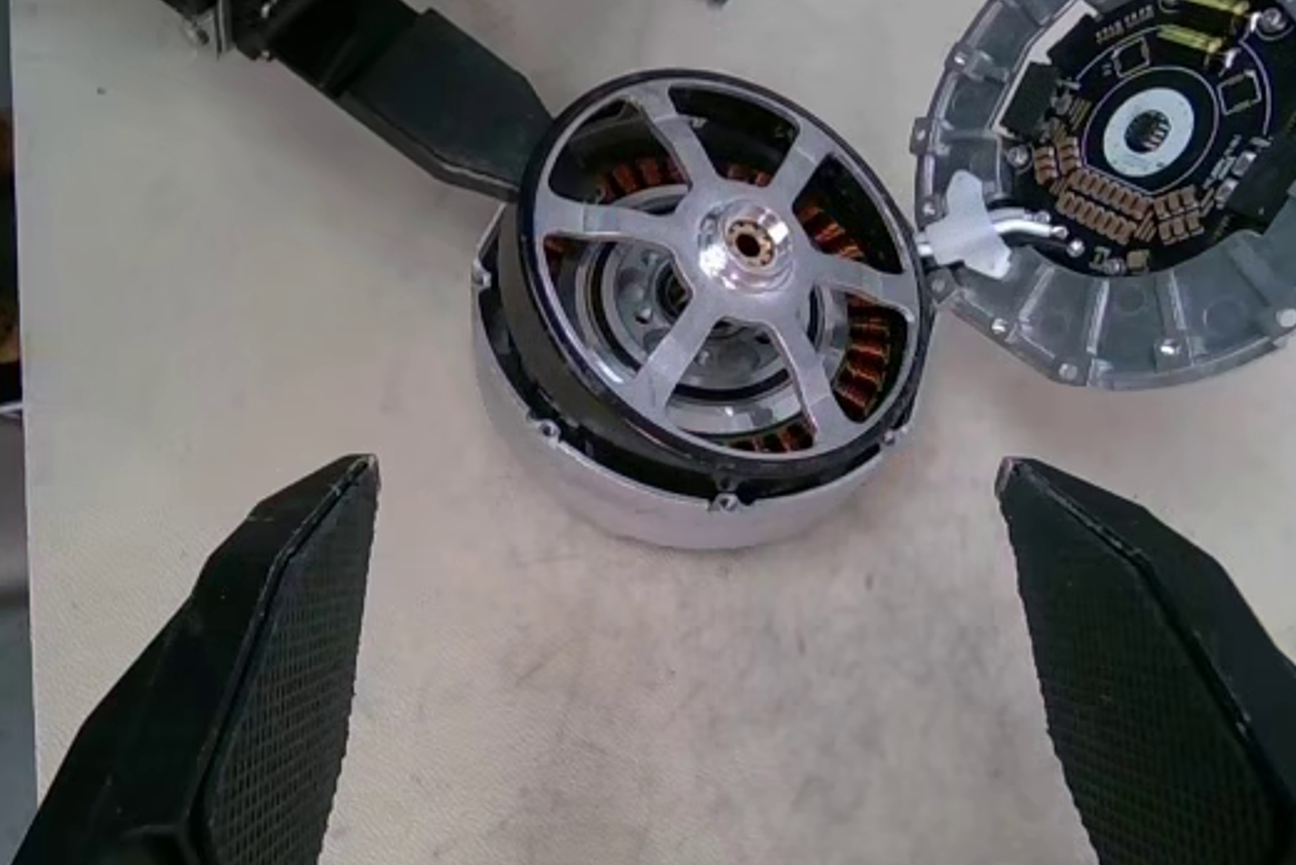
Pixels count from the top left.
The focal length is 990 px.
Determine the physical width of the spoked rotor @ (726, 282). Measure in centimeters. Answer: I'd say 8.3 cm.
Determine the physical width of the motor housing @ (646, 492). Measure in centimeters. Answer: I'd say 8.2 cm.
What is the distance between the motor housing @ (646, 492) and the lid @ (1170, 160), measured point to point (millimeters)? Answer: The distance is about 104 mm.
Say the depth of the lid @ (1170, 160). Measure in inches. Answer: Roughly 6.4 in.
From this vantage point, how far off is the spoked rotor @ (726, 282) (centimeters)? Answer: Estimated at 17.0 cm.
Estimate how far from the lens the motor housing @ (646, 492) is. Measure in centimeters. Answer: Depth: 17.3 cm.
